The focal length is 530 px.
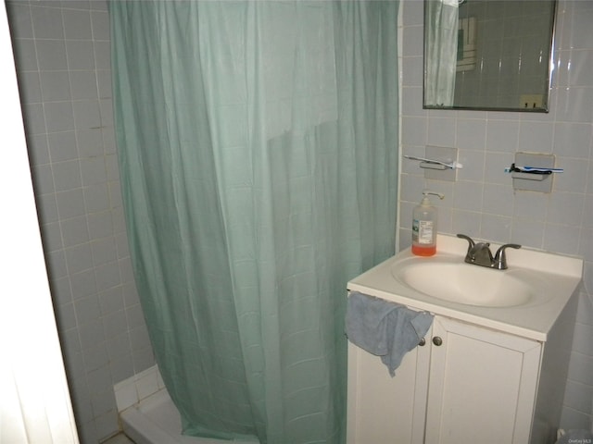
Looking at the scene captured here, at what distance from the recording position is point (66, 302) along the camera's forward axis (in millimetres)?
2236

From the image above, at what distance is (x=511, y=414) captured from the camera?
1635 millimetres

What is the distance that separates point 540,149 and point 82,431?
7.43 feet

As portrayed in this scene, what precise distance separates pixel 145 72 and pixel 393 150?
40.3 inches

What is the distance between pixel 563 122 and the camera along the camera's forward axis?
1.80 meters

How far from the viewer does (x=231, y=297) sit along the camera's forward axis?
6.41 feet

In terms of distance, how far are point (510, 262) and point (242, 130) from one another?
1.16 metres

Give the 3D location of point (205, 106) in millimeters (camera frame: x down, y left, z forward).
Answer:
(-380, 300, 1729)

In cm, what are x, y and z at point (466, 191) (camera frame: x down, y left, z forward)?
(-12, -68, 210)

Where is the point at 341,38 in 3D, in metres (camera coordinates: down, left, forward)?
(-0.64, -0.16, 1.83)

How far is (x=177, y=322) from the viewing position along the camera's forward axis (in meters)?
2.18

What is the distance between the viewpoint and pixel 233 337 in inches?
79.2

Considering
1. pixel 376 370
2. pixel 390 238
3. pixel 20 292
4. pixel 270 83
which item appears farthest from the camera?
pixel 390 238

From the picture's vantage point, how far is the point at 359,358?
1953 mm

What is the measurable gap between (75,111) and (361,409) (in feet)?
5.41

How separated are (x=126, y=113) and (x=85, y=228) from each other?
57cm

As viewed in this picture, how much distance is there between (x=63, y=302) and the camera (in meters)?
2.22

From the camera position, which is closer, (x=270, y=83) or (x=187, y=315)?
(x=270, y=83)

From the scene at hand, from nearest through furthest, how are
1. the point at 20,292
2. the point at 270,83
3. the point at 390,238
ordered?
the point at 20,292, the point at 270,83, the point at 390,238

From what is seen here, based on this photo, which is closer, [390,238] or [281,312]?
[281,312]

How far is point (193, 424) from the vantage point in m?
2.36

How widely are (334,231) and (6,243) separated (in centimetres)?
155

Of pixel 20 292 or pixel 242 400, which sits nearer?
pixel 20 292
